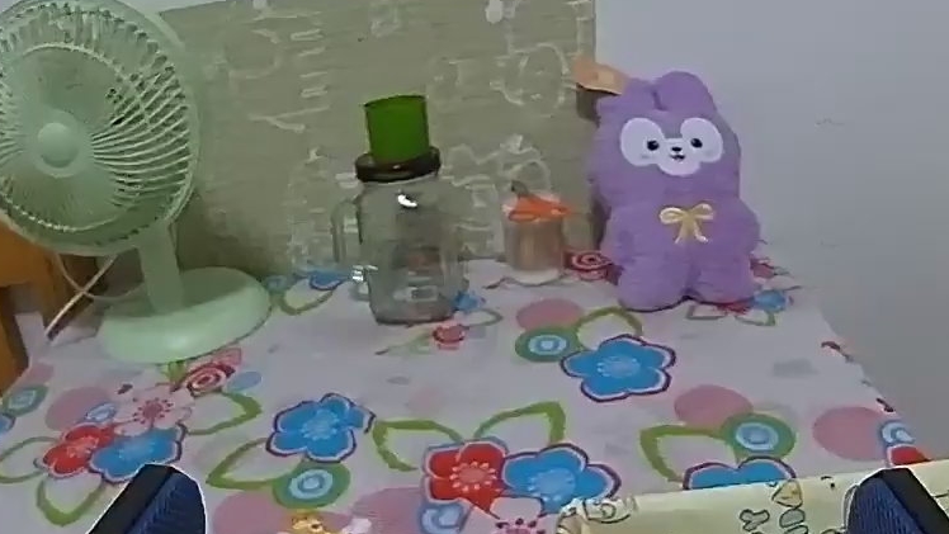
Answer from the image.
In a horizontally flipped copy of this photo, which side would the purple plush bunny be on compared with the green cap at 400,130, left or right?
Left
Stitching this image onto the left end of a panorama, would the green desk fan sit nearer the stitch line than the far edge?
No
Suppose the green desk fan got nudged directly away from the green cap at 400,130. Would it move to the left or right in the image?
Left
Would someone who claims the purple plush bunny lies left of the image centre be mistaken?
Yes
